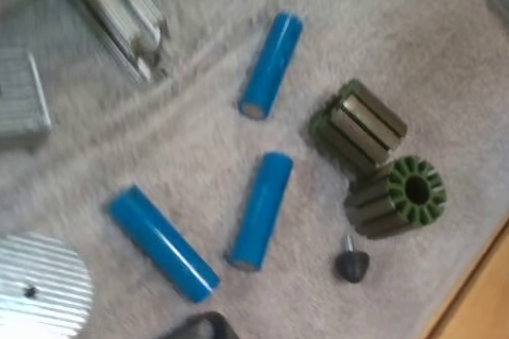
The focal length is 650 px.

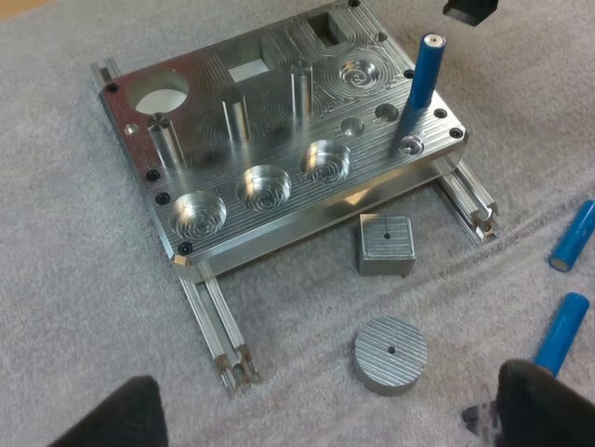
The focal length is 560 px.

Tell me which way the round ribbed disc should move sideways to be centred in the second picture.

left

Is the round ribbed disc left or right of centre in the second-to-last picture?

left

